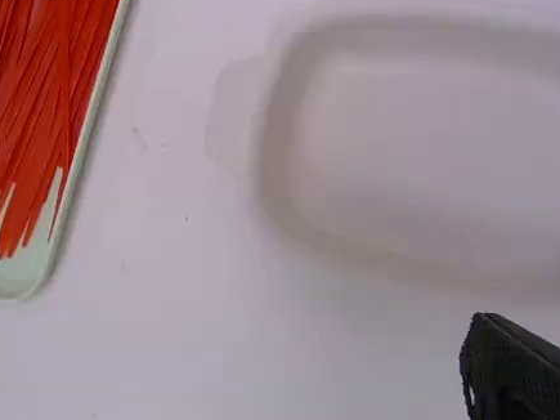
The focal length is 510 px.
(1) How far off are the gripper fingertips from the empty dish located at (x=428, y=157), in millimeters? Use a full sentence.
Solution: From the end effector fingertips to the empty dish located at (x=428, y=157) it is 216 millimeters.
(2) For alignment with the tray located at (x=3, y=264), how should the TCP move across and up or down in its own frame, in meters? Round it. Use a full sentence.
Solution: The alignment correction needed for the tray located at (x=3, y=264) in gripper coordinates is 0.15 meters left and 0.14 meters down.
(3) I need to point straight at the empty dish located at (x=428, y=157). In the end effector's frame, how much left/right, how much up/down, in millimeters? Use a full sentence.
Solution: The in-plane displacement from the gripper axis to the empty dish located at (x=428, y=157) amounts to 110 millimeters right and 46 millimeters down.
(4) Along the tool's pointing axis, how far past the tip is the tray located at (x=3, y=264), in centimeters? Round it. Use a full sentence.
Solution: The forward offset of the tray located at (x=3, y=264) from the gripper's fingertips along the tool axis is 20 centimeters.
